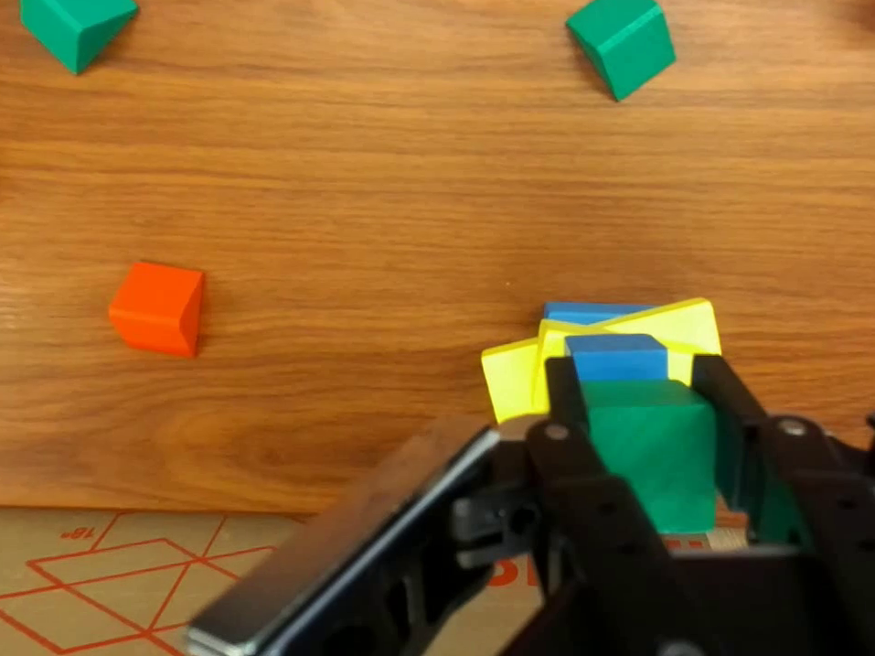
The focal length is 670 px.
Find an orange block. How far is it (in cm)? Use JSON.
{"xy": [153, 311], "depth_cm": 28.6}
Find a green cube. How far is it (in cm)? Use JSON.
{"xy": [616, 26], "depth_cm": 26.3}
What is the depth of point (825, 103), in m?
0.289
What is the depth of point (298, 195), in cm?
29.4
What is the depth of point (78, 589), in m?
0.296
